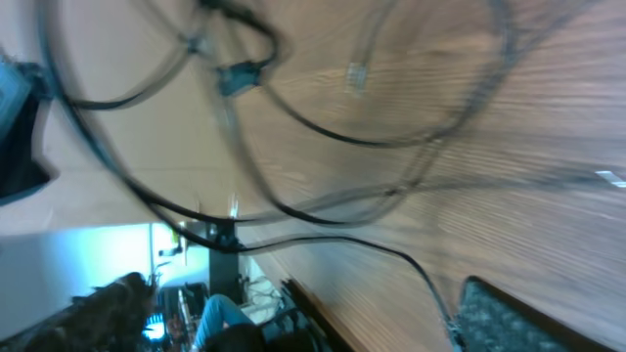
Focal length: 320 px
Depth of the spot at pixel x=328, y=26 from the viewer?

Estimated at 44.2 cm.

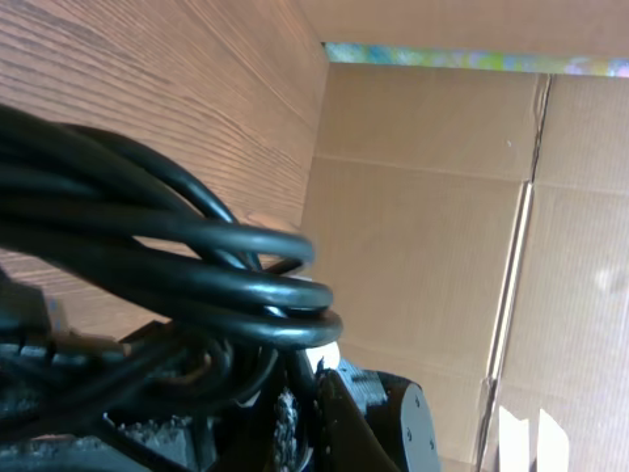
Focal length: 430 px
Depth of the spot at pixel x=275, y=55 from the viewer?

Estimated at 68.9 cm.

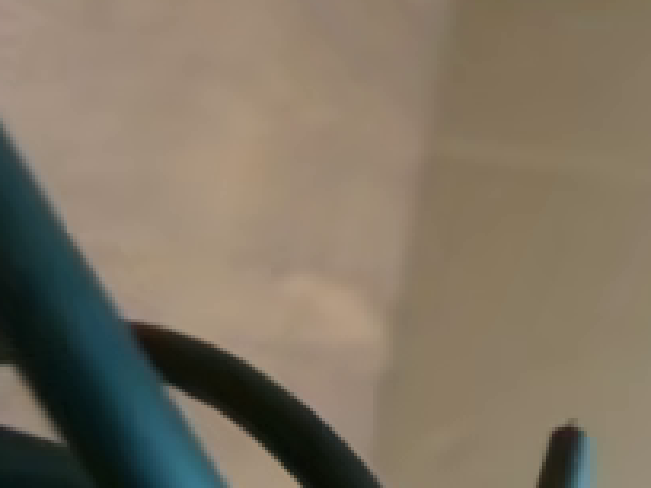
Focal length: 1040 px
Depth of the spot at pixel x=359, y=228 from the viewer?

Estimated at 89.0 cm.

